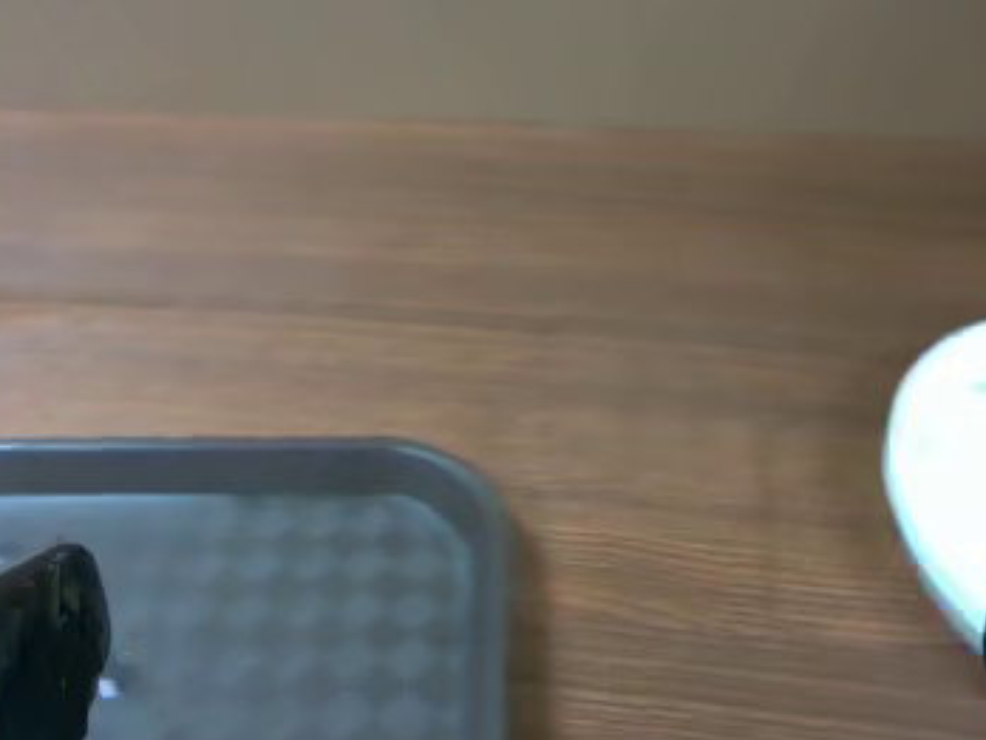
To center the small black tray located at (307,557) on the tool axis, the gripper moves 3.1 in left and 5.5 in down.
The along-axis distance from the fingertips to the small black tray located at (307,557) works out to 6.2 in.
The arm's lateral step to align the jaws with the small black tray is 3.1 in left.
